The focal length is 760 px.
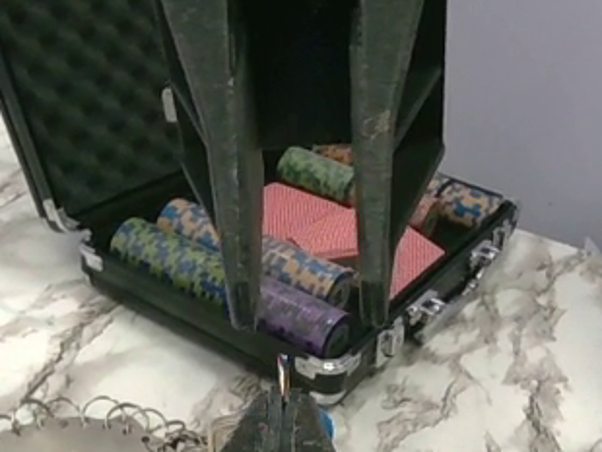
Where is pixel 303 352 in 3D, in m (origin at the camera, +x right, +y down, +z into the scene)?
(0.002, 0.072, 0.430)

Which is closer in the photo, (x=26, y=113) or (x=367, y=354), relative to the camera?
(x=367, y=354)

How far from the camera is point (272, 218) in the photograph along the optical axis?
59.5cm

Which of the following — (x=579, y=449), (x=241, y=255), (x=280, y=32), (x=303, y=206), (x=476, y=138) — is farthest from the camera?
(x=476, y=138)

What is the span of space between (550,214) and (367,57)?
60.2 centimetres

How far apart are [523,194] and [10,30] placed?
46.7 centimetres

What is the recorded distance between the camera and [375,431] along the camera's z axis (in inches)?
16.89

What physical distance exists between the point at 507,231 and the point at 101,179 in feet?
1.020

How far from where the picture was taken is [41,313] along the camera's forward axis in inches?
19.45

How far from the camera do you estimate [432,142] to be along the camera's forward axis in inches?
8.54

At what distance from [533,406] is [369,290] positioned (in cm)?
34.2

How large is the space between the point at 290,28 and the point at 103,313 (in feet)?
1.115

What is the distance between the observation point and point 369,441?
16.60 inches

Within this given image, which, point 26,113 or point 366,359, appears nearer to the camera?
point 366,359

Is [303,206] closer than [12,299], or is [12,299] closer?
[12,299]

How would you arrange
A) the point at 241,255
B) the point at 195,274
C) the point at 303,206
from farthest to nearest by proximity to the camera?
the point at 303,206
the point at 195,274
the point at 241,255

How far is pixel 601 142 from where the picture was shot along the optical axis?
680 mm

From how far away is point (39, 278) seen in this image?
20.88 inches

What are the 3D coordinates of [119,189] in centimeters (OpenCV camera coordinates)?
(-13.2, -2.6, 56.5)

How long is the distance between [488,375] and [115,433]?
0.791 ft

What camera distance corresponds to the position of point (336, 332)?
1.458 ft

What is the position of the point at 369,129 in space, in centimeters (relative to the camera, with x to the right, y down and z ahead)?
(1.5, -2.0, 16.5)

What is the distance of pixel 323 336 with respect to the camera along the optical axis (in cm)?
43.6
